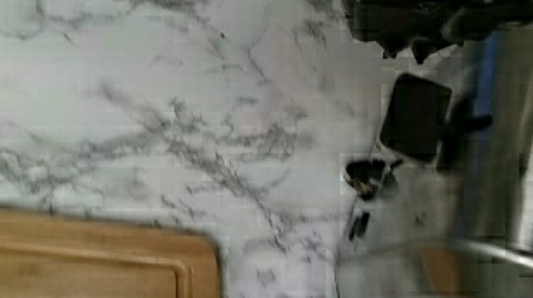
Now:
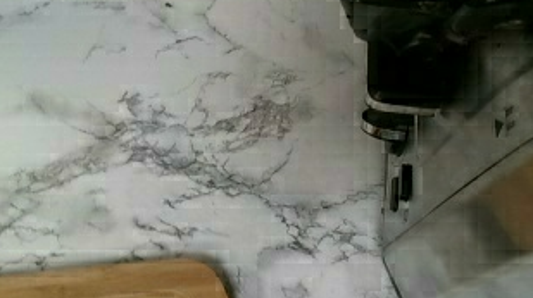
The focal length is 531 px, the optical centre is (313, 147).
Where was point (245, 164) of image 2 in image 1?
[252, 174]
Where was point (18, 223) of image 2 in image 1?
[76, 179]
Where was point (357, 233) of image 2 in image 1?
[322, 244]
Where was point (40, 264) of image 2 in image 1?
[87, 213]
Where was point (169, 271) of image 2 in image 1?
[181, 242]
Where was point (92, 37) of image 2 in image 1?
[158, 47]
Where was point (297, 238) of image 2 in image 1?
[276, 237]
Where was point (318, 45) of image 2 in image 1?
[328, 93]
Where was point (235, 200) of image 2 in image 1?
[238, 199]
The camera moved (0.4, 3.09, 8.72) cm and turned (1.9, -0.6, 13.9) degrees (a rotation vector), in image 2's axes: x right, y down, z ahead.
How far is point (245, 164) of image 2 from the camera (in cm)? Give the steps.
In image 1: (252, 174)
Lens distortion: small
With the camera's turn undone = (252, 174) rotated by (-1.9, 0.6, -13.9) degrees = (268, 205)
Parallax in y = 205 − 164 = 41 px
Pixels from centre = 205 − 147 = 58 px
Depth = (focal length × move down − pixels from centre × move ahead) ÷ parallax = (531 × 3.09 − 58 × 8.72) ÷ 41 = (1640.79 − 505.76) ÷ 41 = 1135.03 ÷ 41 = 27.7 cm
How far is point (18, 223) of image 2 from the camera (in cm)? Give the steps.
In image 1: (76, 179)
Lens distortion: small
With the camera's turn undone = (76, 179) rotated by (-1.9, 0.6, -13.9) degrees = (98, 252)
Parallax in x = 98 − 18 = 80 px
Pixels from centre = 98 − 313 = -215 px
Depth = (focal length × move right − pixels from centre × move ahead) ÷ parallax = (531 × 0.4 − (-215) × 8.72) ÷ 80 = (212.4 − (-1874.8)) ÷ 80 = 2087.2 ÷ 80 = 26.1 cm
